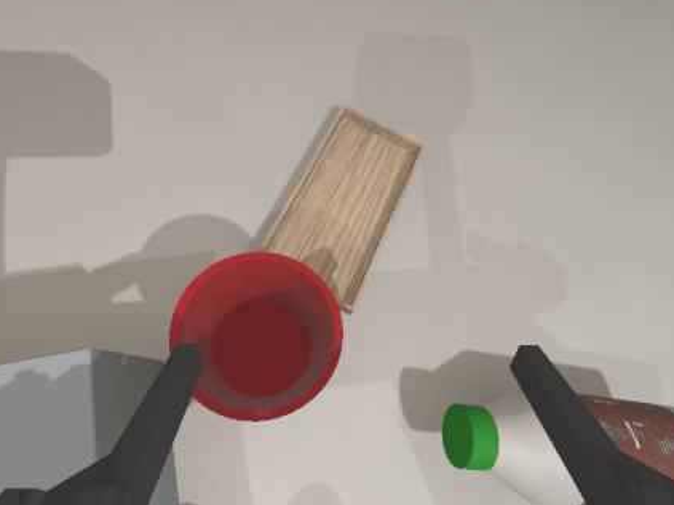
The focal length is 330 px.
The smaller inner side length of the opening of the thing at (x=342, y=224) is 2 inches.
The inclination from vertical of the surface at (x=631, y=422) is 55 degrees.
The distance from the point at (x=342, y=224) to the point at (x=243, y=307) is 3 inches.
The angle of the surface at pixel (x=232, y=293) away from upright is 2 degrees.
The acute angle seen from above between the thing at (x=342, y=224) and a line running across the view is 66 degrees.
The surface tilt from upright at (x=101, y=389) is 0 degrees.
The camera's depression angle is 66 degrees.
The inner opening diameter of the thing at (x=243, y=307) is 2 inches.
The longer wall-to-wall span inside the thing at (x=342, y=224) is 5 inches.
